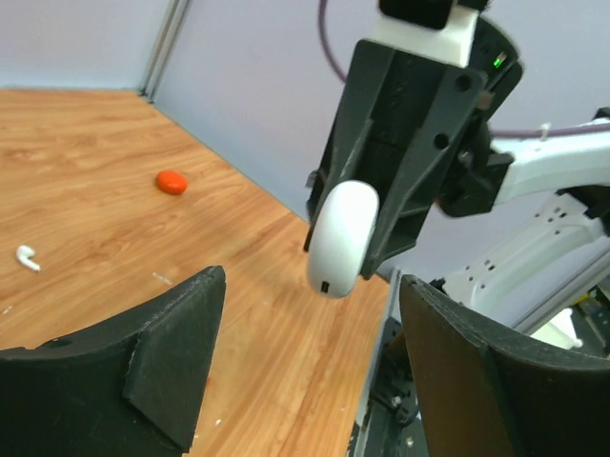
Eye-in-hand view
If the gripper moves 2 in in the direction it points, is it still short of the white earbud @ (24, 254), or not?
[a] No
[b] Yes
[b] Yes
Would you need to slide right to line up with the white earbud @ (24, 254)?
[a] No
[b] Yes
[a] No
